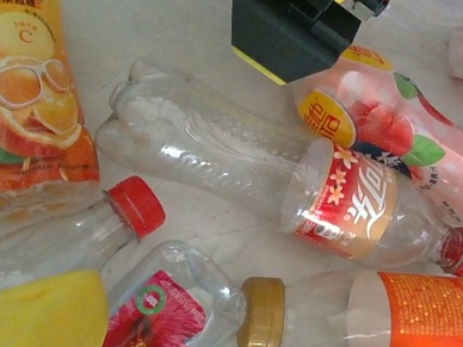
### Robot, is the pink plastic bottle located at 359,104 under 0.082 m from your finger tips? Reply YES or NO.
NO

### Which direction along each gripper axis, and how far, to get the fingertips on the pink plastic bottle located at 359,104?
36 mm to the right / 44 mm down / 190 mm forward

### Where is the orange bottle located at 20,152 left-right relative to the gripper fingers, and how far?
123 mm to the left

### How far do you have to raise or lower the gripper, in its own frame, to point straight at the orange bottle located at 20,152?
30 mm down

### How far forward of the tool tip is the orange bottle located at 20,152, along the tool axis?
109 mm

